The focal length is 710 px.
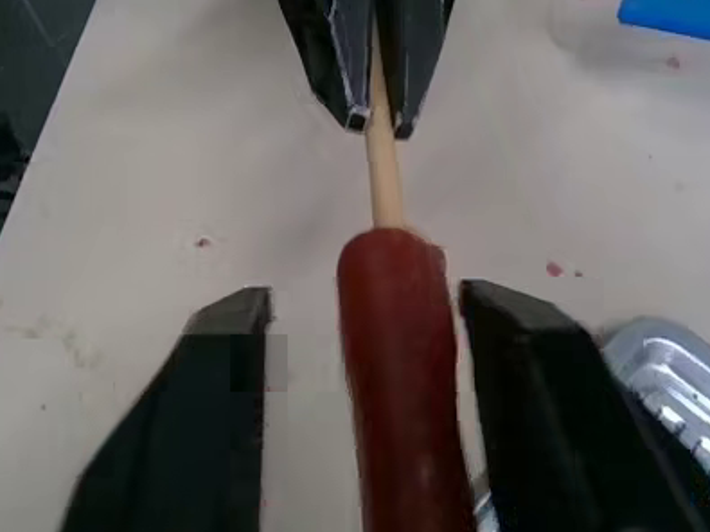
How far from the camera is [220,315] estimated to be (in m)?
0.091

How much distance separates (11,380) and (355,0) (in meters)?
0.125

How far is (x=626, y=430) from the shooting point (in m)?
0.068

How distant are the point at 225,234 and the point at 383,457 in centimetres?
12.6

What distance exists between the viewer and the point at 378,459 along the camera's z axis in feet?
0.295

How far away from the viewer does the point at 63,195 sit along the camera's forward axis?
204mm

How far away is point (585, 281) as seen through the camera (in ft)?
0.698

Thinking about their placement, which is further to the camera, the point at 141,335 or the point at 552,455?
the point at 141,335

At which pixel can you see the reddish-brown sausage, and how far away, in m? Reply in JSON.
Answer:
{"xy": [399, 410], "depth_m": 0.090}

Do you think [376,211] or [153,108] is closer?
[376,211]

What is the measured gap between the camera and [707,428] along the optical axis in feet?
0.624

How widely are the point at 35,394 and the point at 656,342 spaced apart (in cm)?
16.3

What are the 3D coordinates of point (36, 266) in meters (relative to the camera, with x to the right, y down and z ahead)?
(-0.087, 0.000, 0.192)

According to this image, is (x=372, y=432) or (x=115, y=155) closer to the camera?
(x=372, y=432)

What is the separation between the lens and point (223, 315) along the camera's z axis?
91 mm

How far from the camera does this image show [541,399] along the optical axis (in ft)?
0.243

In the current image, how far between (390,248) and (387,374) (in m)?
0.020

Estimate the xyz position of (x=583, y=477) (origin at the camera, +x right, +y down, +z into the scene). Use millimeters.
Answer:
(21, 19, 65)
